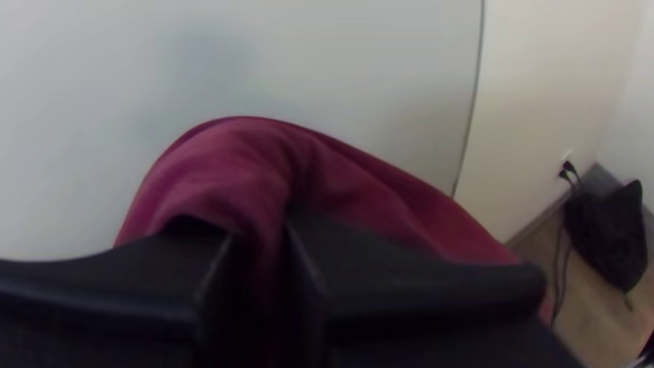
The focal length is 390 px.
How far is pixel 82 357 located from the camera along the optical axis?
33mm

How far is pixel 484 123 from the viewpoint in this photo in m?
0.599

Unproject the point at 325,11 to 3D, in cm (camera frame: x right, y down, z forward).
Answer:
(0.2, -16.7, 35.1)

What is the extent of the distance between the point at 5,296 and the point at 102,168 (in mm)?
360

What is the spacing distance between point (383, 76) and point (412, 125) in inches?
4.18

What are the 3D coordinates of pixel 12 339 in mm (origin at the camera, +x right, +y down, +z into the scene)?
(-35, 21, 31)

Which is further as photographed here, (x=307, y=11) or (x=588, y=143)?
(x=588, y=143)

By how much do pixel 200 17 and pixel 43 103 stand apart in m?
0.165

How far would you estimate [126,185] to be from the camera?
0.366 metres

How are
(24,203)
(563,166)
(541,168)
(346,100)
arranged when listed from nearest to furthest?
(24,203)
(346,100)
(541,168)
(563,166)

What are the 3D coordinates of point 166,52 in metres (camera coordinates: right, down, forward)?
(-0.139, -0.113, 0.300)

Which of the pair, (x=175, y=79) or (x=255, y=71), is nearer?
(x=175, y=79)

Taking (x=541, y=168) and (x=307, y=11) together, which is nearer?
(x=307, y=11)

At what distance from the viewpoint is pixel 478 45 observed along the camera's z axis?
495 millimetres

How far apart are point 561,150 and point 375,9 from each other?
0.772 m

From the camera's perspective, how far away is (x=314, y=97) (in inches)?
16.22

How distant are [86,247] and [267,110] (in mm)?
271

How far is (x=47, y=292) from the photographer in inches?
1.34

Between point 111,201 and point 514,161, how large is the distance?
2.391 ft

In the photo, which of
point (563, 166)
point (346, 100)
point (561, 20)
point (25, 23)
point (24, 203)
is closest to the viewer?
point (25, 23)

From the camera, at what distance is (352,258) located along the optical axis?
5.8 cm

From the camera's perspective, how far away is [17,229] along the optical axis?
329mm

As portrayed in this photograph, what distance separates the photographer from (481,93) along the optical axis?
549 mm
